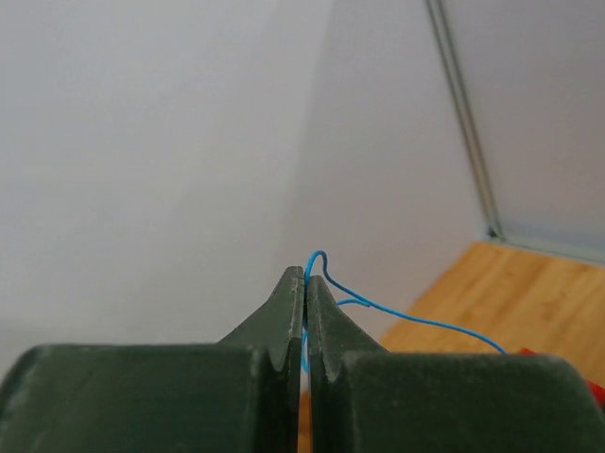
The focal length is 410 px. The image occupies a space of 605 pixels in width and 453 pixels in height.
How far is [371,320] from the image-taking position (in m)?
0.920

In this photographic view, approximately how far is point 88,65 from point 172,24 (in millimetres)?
134

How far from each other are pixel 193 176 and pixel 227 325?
270 millimetres

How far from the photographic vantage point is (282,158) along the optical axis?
0.736 metres

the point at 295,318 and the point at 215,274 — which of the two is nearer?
the point at 295,318

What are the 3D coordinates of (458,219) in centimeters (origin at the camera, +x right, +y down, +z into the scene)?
(40.0, -1.8, 103.7)

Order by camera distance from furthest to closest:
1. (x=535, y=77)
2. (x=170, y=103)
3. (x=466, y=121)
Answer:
(x=466, y=121) → (x=535, y=77) → (x=170, y=103)

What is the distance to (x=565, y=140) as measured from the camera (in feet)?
2.727

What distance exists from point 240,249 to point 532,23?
0.686m

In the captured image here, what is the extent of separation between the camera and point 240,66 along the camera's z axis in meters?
0.666

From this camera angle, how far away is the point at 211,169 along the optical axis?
2.194ft

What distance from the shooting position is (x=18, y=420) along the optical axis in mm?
31

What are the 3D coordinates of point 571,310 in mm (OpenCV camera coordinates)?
(525, 165, 781)

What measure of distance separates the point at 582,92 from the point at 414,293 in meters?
0.543

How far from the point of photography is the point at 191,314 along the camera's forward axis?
0.691 metres

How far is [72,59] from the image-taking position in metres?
0.537

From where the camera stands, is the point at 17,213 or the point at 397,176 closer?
the point at 17,213

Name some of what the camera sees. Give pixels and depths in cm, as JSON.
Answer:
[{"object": "wall", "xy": [90, 142], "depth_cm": 56.6}]
